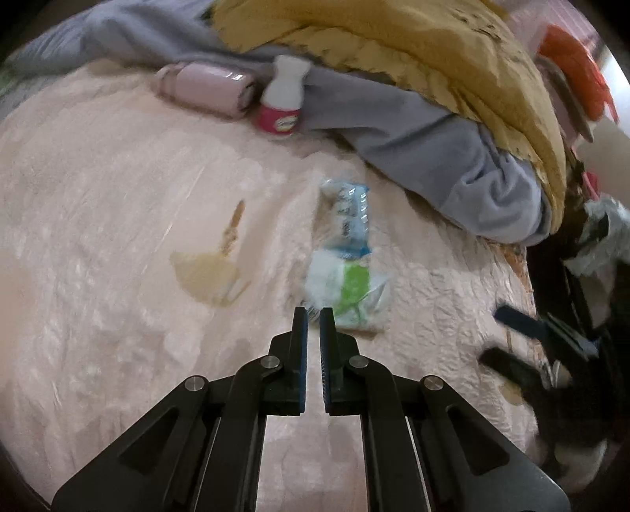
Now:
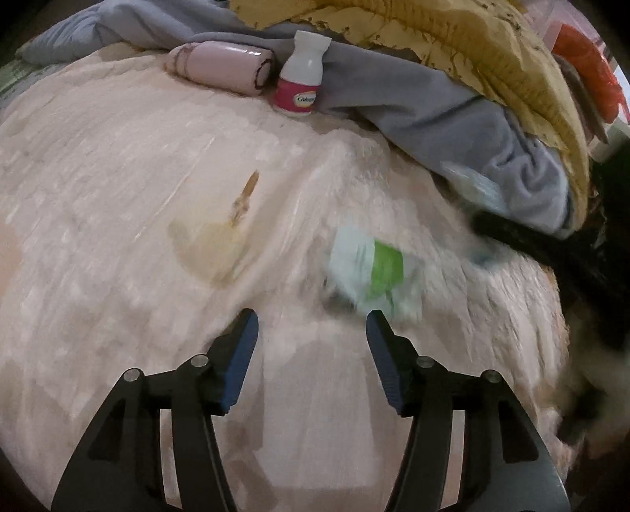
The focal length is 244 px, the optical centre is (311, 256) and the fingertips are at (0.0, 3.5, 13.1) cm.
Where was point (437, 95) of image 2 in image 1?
[410, 117]
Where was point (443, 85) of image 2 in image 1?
[416, 106]
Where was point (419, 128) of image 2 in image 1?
[394, 147]
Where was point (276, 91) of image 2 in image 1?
[258, 115]
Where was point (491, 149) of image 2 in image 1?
[462, 167]
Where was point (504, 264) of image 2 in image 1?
[474, 271]
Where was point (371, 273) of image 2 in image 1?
[341, 290]
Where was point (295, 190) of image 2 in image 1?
[277, 217]
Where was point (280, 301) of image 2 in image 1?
[268, 319]
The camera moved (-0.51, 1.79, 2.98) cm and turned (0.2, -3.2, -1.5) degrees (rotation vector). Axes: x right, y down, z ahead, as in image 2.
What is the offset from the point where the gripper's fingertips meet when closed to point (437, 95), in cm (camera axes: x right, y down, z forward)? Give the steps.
Same point in image 1: (410, 117)
Lens distortion: too large to triangulate
Estimated depth ≈ 19.4 cm
Right of the camera ≈ 13.6 cm
Down from the camera ≈ -17.3 cm
From the fingertips = (right, down, depth) - fingertips = (13.6, -17.3, 19.4) - (0.0, 3.5, 13.1) = (13.6, -20.8, 6.3) cm
Between the fingers? no
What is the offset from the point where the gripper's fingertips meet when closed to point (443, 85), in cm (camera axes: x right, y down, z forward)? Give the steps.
Same point in image 1: (416, 106)
Lens distortion: too large to triangulate
Estimated depth ≈ 18.5 cm
Right of the camera ≈ 14.2 cm
Down from the camera ≈ -18.5 cm
From the fingertips = (right, down, depth) - fingertips = (14.2, -18.5, 18.5) - (0.0, 3.5, 13.1) = (14.2, -22.0, 5.4) cm
Between the fingers? no
